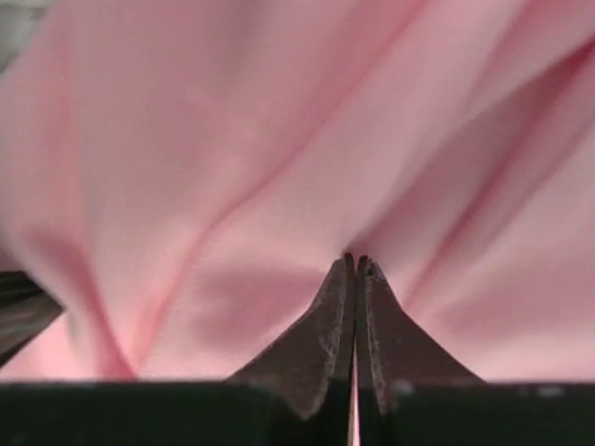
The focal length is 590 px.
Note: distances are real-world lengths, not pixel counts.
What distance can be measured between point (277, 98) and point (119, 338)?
0.08 meters

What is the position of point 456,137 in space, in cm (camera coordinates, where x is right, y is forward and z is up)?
(3.6, 12.9, 1.9)

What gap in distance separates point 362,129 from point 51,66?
0.243 feet

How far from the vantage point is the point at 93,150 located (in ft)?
0.47

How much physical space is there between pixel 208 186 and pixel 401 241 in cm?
4.9

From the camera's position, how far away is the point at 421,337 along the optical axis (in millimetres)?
94

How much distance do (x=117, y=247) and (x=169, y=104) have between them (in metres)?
0.04

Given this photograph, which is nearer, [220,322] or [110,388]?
[110,388]

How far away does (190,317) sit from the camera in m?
0.16

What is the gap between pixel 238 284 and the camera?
0.505 ft

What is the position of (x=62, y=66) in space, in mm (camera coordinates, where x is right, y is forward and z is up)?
(-54, 140, 36)

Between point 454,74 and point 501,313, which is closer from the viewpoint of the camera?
point 454,74

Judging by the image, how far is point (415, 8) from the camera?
11.8 cm

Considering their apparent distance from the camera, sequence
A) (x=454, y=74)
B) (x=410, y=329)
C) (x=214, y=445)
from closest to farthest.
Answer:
(x=214, y=445) → (x=410, y=329) → (x=454, y=74)

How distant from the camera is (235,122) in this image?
13.6 cm

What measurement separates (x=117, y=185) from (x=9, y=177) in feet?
0.09

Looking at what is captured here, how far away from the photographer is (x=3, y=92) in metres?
0.15

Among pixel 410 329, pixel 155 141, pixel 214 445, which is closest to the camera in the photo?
pixel 214 445

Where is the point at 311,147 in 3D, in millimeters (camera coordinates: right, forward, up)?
(3, 134, 17)

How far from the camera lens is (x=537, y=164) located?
0.13m

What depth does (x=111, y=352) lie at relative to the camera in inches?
6.79
